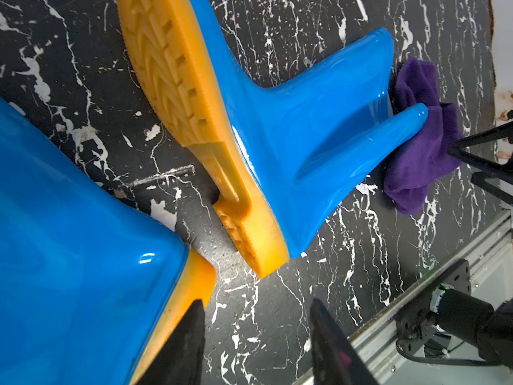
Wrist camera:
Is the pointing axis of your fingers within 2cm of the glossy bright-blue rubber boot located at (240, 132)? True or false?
False
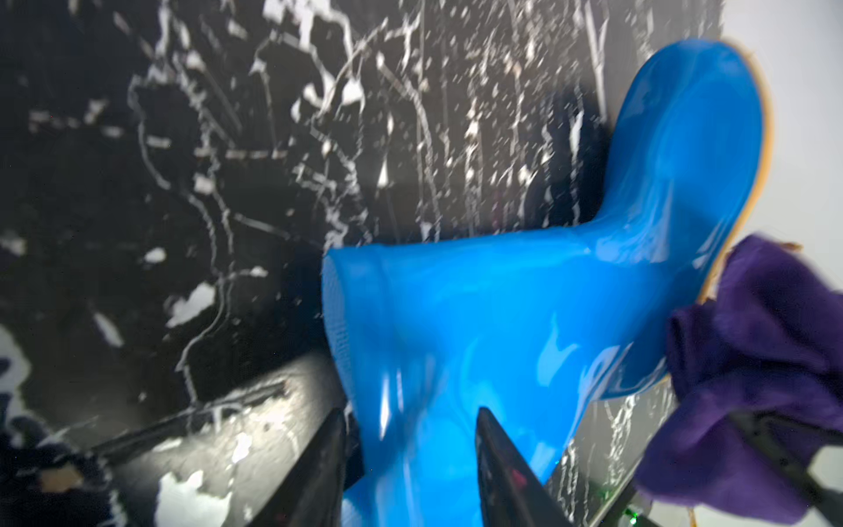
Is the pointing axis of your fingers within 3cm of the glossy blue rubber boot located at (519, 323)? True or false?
False
